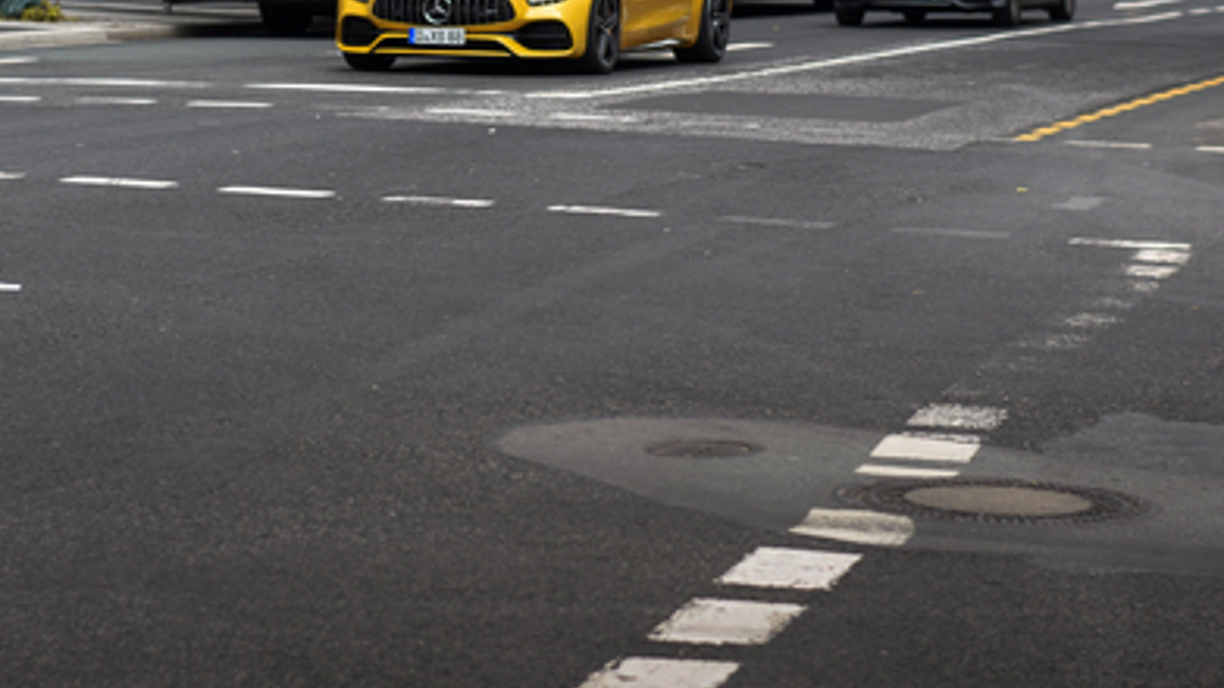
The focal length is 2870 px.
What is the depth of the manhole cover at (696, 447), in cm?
730.1
